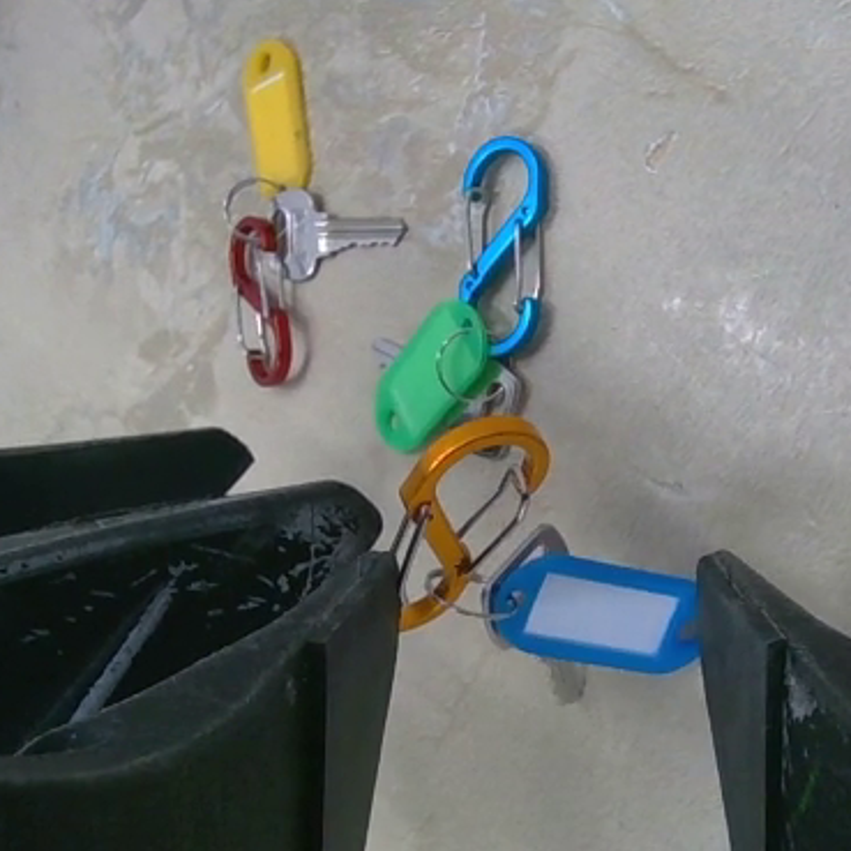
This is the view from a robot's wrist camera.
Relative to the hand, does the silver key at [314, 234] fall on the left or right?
Should be left.
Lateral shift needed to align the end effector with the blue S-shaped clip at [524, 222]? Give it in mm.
Roughly 5 millimeters left for the blue S-shaped clip at [524, 222].
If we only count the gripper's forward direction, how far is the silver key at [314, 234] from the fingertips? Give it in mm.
132 millimeters or so.
